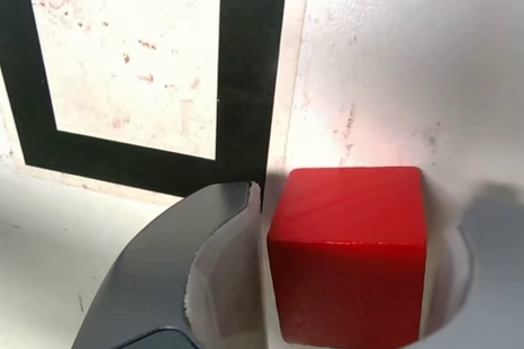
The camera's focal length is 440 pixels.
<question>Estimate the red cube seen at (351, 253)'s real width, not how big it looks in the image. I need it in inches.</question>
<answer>~1.5 in</answer>
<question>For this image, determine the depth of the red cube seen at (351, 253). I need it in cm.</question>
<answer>~11.0 cm</answer>
